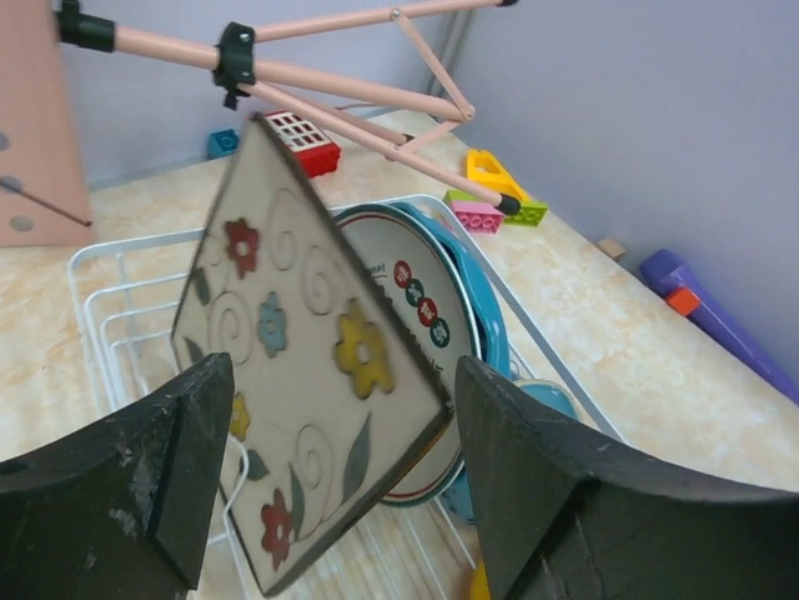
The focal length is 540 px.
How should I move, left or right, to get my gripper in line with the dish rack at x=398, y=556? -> right
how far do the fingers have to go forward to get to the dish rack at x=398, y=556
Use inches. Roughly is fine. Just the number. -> 1
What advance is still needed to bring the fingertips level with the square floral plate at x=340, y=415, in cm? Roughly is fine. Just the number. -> 5
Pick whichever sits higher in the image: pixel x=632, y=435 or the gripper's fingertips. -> the gripper's fingertips
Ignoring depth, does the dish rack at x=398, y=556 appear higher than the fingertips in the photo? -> no
